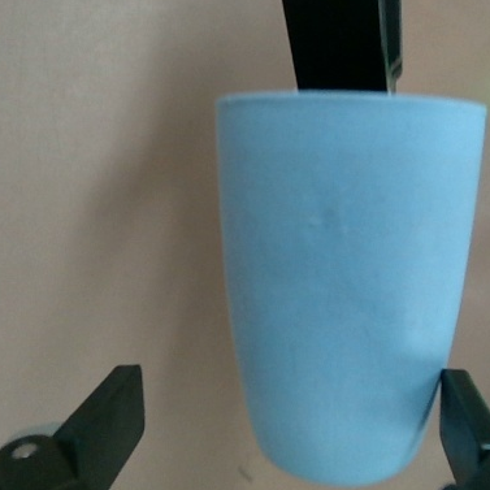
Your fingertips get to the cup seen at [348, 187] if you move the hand 17 millimetres right, 70 millimetres up and 39 millimetres back.
